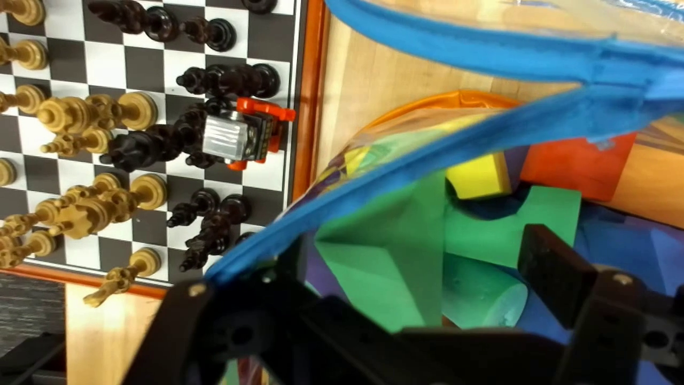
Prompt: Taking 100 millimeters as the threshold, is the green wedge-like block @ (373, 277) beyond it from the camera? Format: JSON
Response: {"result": true}

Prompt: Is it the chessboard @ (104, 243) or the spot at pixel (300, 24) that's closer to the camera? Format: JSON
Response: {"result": "spot at pixel (300, 24)"}

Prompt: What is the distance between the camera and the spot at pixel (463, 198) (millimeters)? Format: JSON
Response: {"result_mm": 188}

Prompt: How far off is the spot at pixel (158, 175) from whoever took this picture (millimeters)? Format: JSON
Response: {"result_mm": 390}

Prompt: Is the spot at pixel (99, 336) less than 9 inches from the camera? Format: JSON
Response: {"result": false}

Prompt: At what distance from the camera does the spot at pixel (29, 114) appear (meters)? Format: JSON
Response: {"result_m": 0.386}

